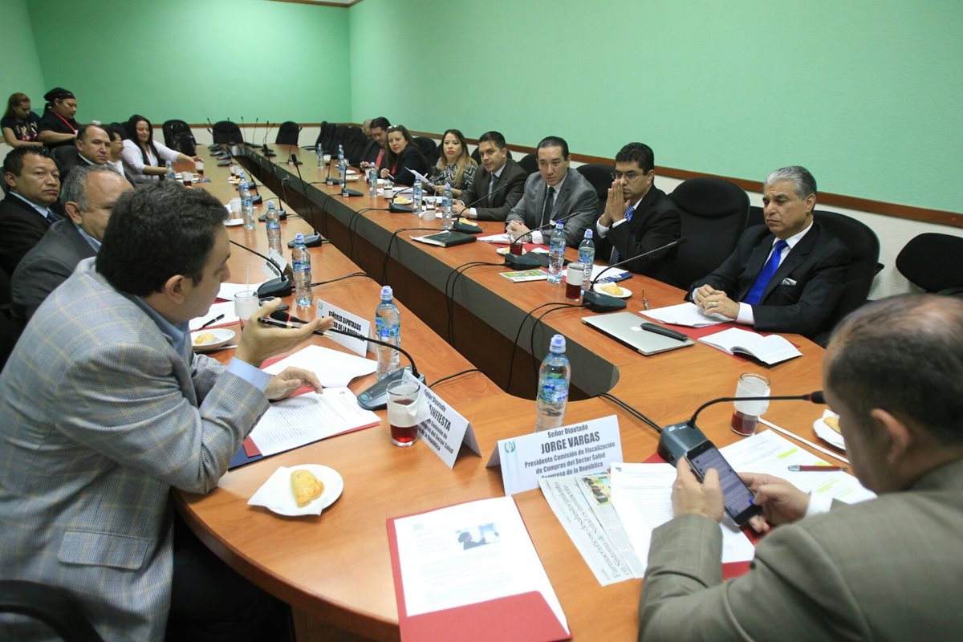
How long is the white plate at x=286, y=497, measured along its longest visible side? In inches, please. 6.6 in
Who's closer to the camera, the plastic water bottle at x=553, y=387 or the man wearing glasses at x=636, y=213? the plastic water bottle
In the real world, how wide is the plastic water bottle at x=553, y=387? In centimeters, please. 5.8 cm
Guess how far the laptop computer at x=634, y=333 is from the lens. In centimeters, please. 173.6 cm
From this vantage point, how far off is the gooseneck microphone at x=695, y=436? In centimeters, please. 116.8 cm
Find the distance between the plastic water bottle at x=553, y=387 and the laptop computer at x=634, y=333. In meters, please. 0.611 m
